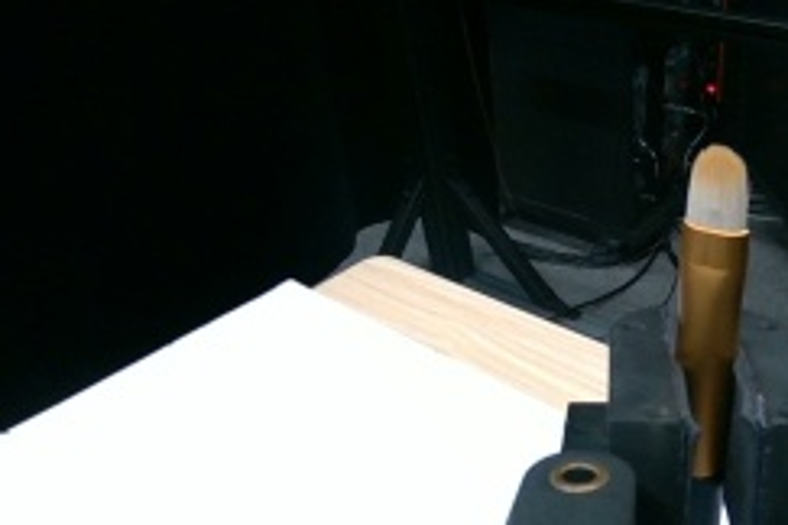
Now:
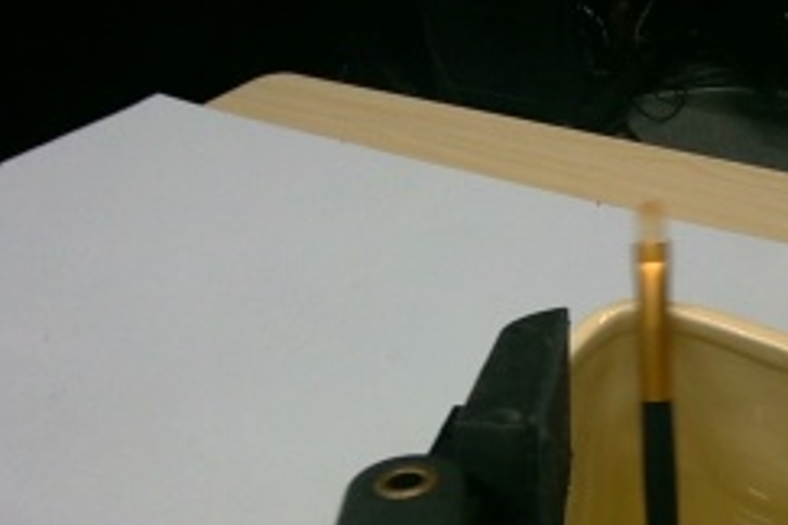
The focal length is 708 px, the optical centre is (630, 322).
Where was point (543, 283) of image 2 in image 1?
hidden
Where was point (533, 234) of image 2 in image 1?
hidden
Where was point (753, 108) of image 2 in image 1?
out of view
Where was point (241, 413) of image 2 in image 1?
out of view
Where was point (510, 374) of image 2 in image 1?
on the gripper
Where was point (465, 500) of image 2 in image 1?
on the gripper
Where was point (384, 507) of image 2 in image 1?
on the gripper
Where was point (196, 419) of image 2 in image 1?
out of view
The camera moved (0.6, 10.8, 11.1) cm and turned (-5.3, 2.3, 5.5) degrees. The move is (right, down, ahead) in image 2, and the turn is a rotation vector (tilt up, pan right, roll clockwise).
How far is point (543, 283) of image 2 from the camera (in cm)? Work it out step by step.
In image 1: hidden, so can't triangulate
Estimated depth ≈ 34.6 cm
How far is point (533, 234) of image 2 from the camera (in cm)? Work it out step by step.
In image 1: hidden, so can't triangulate
Estimated depth ≈ 37.8 cm
